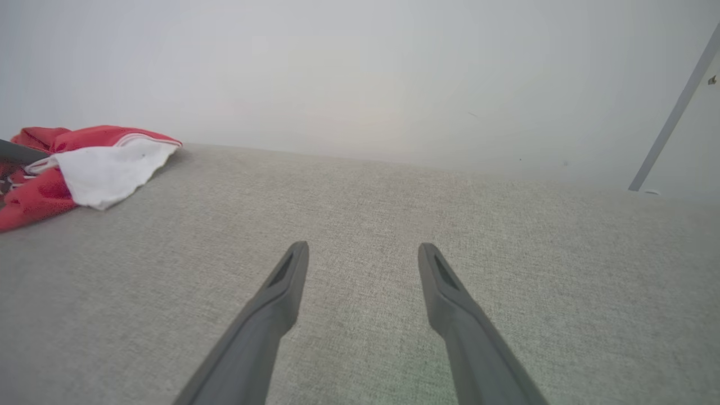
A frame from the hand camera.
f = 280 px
From the camera, how far is the pale wall at (360, 73) (inches)? No need to be exact.
It's about 16 inches away.
Is the garment at (104, 165) more than 6.7 inches from where the picture was taken?
Yep
Which of these is closer to the viewer: the surface at (447, 301) or the surface at (102, 292)?
Looks like the surface at (447, 301).
Depth of the surface at (431, 178) from the viewer (inches)? No need to be exact.
I'd say 11 inches.
In the actual world, the pale wall at (360, 73) is how far from the garment at (104, 165) (inches)? No need to be exact.
About 13 inches apart.
